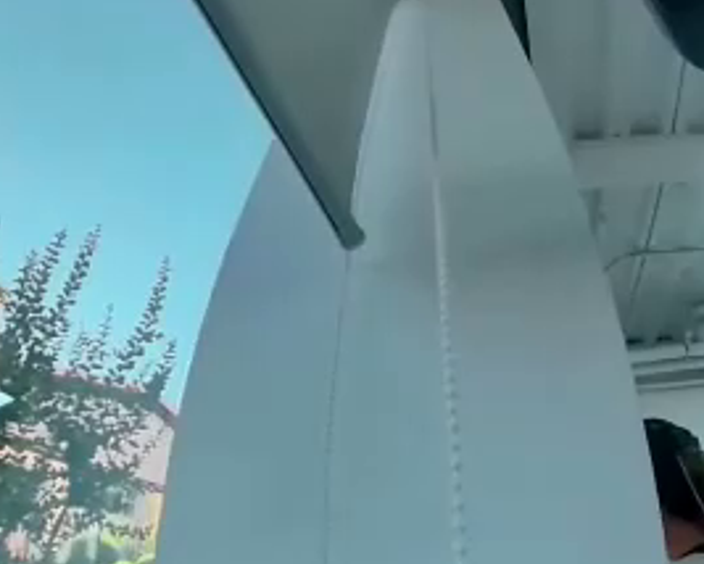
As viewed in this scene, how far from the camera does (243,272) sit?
419 millimetres

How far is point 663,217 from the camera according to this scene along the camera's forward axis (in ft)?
4.928

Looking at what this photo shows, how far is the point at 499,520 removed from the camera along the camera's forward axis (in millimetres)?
182

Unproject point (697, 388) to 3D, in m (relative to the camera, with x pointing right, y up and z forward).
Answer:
(2.111, -0.525, 1.820)

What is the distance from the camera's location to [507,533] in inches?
6.92

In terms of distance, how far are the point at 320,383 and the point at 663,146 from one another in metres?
1.615

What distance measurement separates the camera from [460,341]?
265 millimetres

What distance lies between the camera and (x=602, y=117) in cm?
128.9

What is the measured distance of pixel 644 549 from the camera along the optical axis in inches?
5.55

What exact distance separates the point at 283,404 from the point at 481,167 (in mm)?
278

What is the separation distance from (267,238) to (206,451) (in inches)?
8.89

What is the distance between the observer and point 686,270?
65.67 inches

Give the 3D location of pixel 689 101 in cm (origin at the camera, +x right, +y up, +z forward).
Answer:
(111.3, 73.7, 112.6)

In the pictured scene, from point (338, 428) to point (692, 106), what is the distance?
1657mm

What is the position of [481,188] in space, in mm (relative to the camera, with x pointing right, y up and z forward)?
(112, 88, 357)

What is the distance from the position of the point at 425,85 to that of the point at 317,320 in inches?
14.42

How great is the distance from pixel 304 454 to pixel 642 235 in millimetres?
1951

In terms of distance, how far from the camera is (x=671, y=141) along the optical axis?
1.234 metres
